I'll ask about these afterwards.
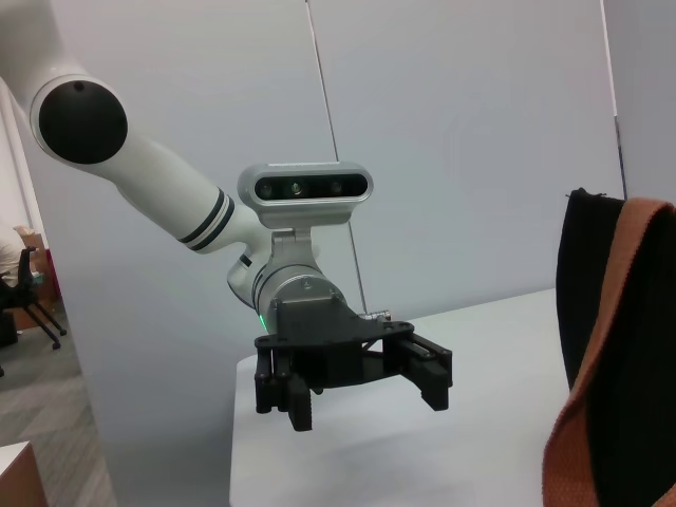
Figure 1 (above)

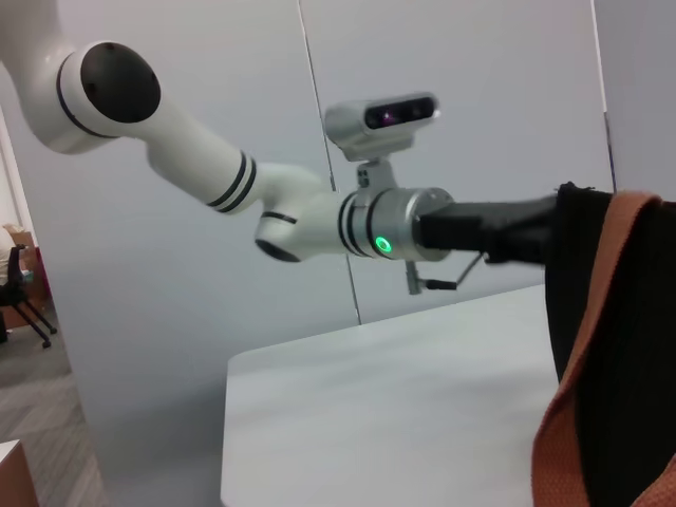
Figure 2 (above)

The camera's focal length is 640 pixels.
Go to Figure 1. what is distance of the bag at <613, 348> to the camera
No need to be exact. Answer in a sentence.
It's roughly 31 centimetres from the lens.
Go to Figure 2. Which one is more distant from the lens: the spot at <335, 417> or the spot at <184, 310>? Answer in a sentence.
The farther one is the spot at <184, 310>.
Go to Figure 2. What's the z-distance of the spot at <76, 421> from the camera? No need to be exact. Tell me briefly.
Roughly 296 centimetres from the viewpoint.
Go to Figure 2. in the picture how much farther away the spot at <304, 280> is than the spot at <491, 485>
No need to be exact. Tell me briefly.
About 45 centimetres further away.
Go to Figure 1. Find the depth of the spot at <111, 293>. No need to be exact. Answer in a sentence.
Its depth is about 87 centimetres.
